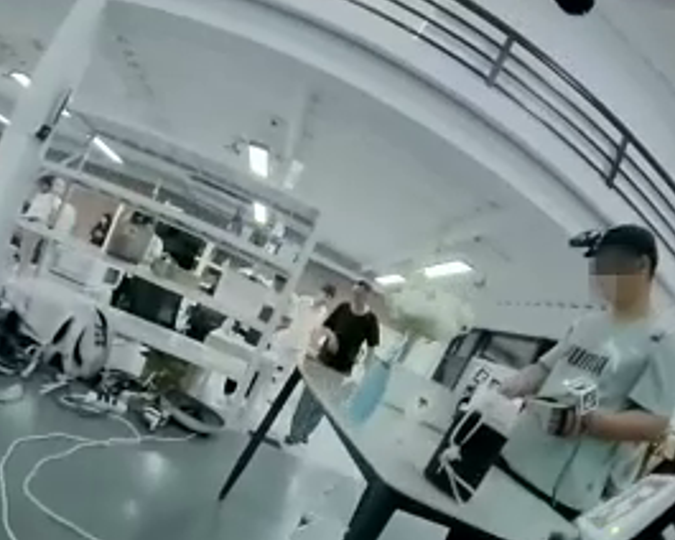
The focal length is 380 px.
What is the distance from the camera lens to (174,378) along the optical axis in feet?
7.504

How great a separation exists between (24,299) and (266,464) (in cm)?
207.0

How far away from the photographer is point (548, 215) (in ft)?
9.040

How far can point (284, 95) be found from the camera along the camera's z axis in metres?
3.258

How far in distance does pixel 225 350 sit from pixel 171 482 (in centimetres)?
167.1

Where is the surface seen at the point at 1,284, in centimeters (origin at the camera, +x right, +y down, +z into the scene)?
(-232.6, -9.2, 221.8)

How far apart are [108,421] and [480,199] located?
325.3 centimetres

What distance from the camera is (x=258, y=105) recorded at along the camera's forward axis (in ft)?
12.084

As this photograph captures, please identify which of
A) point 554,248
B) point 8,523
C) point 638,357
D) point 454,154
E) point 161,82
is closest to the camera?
point 8,523

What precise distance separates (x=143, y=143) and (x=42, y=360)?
5.454ft

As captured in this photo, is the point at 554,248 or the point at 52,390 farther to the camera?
the point at 554,248

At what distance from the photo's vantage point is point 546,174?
2.765 m

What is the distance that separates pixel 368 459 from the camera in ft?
1.509

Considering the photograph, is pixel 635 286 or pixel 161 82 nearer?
pixel 635 286

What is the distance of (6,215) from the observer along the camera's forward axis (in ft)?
7.015

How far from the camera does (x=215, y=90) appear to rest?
365.4cm

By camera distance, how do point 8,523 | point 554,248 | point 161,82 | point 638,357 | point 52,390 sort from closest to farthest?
1. point 8,523
2. point 638,357
3. point 52,390
4. point 554,248
5. point 161,82

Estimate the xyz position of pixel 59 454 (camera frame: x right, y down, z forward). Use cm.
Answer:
(-107.2, 62.7, 112.7)

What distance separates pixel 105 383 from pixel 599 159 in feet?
13.201

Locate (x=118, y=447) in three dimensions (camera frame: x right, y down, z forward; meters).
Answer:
(-0.980, 0.724, 1.407)

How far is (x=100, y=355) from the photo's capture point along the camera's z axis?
1.967 metres

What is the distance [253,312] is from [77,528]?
172.7cm

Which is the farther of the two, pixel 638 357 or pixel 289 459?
pixel 289 459
